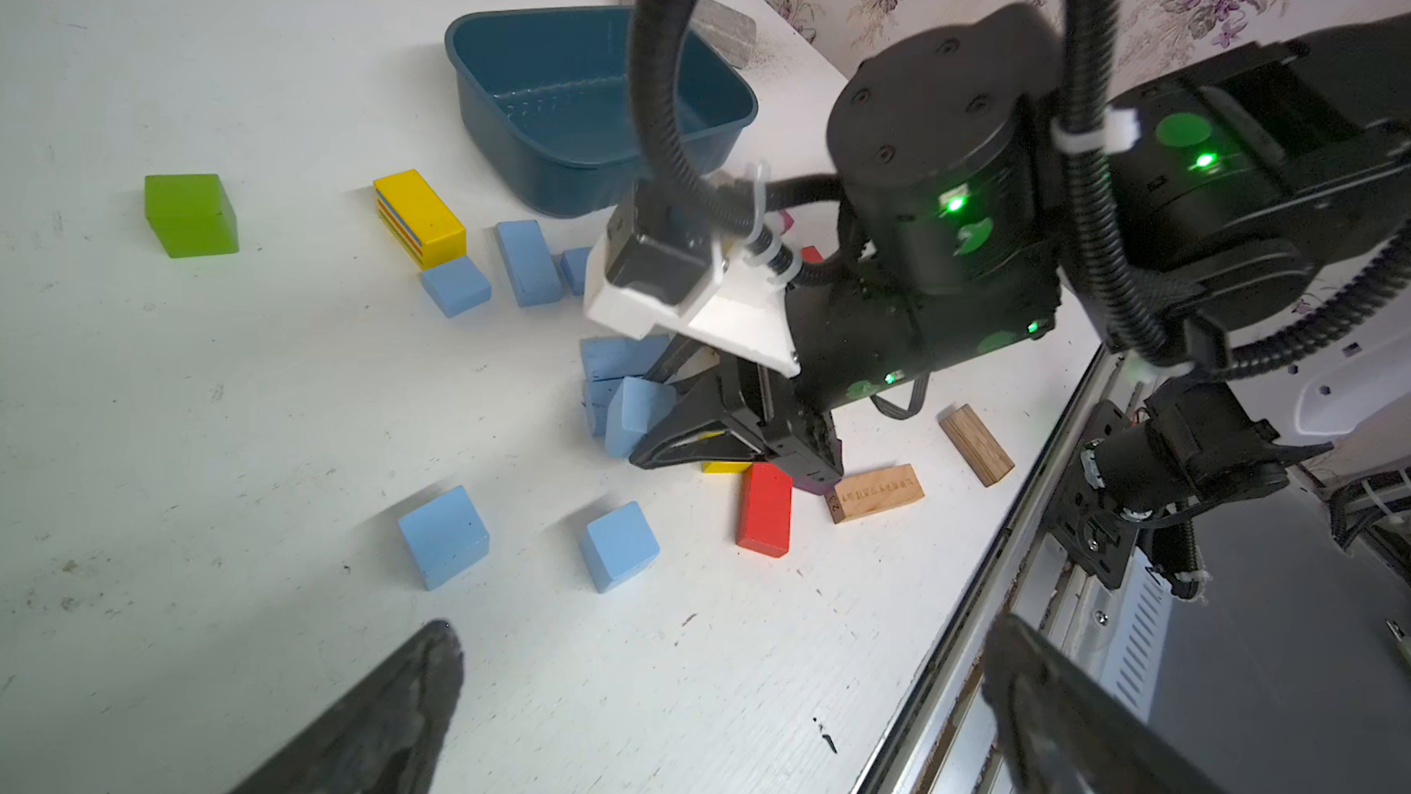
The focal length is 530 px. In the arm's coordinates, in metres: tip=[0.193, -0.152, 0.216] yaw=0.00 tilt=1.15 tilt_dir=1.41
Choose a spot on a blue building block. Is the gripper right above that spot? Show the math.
Blue building block: pixel (444, 529)
Spot straight below the gripper: (577, 726)
Gap right in the picture: about -0.077 m
Gap up in the picture: about 0.068 m
Picture right, in the arm's axes = (cos(yaw), sin(yaw)) = (cos(0.00), sin(0.00)) = (1.000, 0.000)
Picture up, in the arm's axes = (-sin(yaw), cos(yaw)) = (0.000, 1.000)
Move = gap right * picture right + gap up * picture up = -0.077 * (1.000, 0.000) + 0.068 * (0.000, 1.000) = (-0.077, 0.068) m
Goal = tip + move = (0.193, -0.152) + (-0.077, 0.068) = (0.116, -0.084) m
Length of the move = sqrt((-0.077)^2 + 0.068^2) = 0.103 m
Lined up (within 0.02 m)? 0.103 >= 0.02, so no
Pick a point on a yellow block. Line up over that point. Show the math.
Yellow block: pixel (433, 237)
Spot straight below the gripper: (577, 726)
Gap right in the picture: about -0.132 m
Gap up in the picture: about 0.231 m
Picture right, in the arm's axes = (cos(yaw), sin(yaw)) = (cos(0.00), sin(0.00)) = (1.000, 0.000)
Picture up, in the arm's axes = (-sin(yaw), cos(yaw)) = (0.000, 1.000)
Move = gap right * picture right + gap up * picture up = -0.132 * (1.000, 0.000) + 0.231 * (0.000, 1.000) = (-0.132, 0.231) m
Goal = tip + move = (0.193, -0.152) + (-0.132, 0.231) = (0.061, 0.079) m
Length of the move = sqrt((-0.132)^2 + 0.231^2) = 0.266 m
Lined up already (within 0.02 m)? 0.266 >= 0.02, so no
